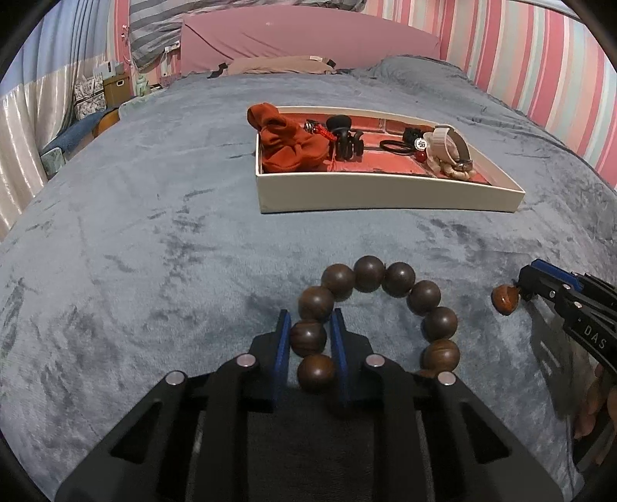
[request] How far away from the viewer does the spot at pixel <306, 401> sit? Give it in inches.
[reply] 3.7 inches.
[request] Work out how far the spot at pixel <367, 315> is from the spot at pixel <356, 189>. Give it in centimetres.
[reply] 9.8 centimetres.
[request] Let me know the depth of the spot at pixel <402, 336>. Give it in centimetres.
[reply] 11.9 centimetres.
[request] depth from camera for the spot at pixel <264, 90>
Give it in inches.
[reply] 22.9 inches.
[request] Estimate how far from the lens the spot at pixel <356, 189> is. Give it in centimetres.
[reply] 17.8 centimetres.
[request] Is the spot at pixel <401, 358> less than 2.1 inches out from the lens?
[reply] No.
